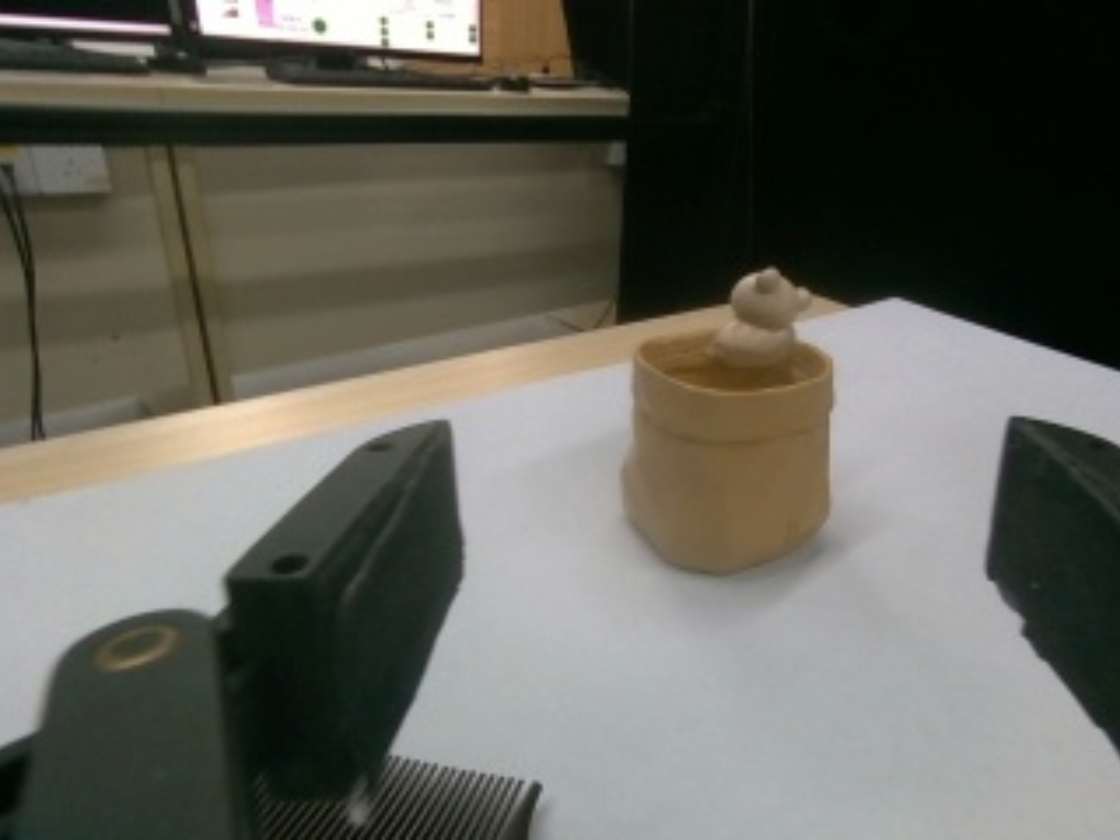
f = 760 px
Would the small tan pot at 726,474 be too wide to fit between fingers spread 0.058 meters apart? Yes or no?
Answer:
yes
To reach the tiny bear, which vertical direction in the picture must the small tan pot at 726,474 travel?
Answer:
up
To sit in the horizontal centre of the image, should the tiny bear move right or left?
Answer:
left
